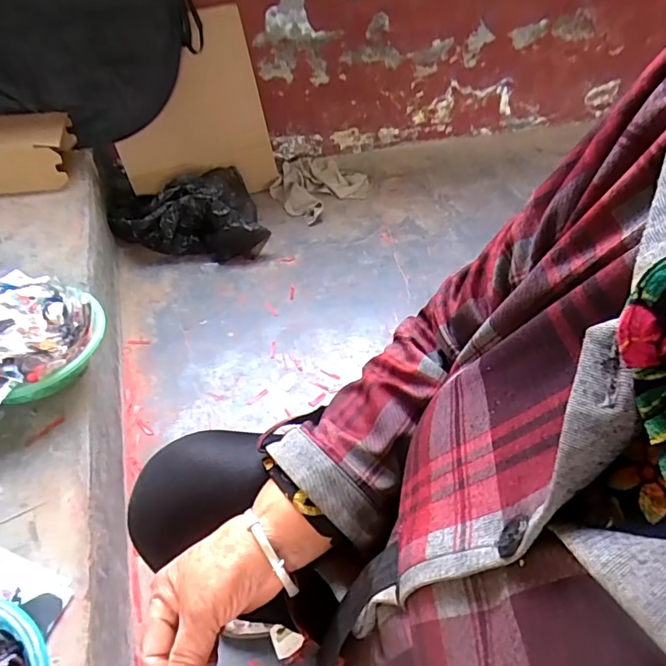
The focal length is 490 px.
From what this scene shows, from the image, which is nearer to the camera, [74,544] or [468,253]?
[74,544]

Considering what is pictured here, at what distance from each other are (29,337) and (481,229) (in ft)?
3.93

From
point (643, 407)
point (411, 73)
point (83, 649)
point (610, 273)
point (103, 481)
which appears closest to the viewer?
point (643, 407)

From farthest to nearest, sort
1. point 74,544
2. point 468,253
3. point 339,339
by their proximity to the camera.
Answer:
point 468,253, point 339,339, point 74,544

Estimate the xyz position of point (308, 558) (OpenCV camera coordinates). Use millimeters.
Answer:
(-17, 161, 351)

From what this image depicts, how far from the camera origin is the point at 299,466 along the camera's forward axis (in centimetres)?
34.4

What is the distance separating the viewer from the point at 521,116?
186.4 cm

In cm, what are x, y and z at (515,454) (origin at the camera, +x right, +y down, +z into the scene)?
(7.8, 5.2, 21.0)

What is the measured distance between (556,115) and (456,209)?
2.574 feet

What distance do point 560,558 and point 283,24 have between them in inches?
59.36

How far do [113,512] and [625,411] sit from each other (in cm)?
75.0

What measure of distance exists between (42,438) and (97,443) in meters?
0.07

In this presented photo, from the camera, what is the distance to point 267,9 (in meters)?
1.29

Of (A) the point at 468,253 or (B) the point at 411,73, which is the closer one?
(A) the point at 468,253

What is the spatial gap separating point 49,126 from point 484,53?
1351 millimetres

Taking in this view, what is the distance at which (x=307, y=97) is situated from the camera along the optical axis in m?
1.54

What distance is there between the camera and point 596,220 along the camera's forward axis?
21.6cm

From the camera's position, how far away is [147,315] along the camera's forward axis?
1.18 meters

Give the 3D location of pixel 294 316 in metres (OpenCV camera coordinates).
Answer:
(-0.092, -0.039, 1.183)

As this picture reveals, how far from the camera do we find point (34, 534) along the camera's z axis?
614mm

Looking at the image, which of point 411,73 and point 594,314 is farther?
point 411,73

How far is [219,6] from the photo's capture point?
4.415ft

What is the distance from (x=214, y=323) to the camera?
1.16 meters
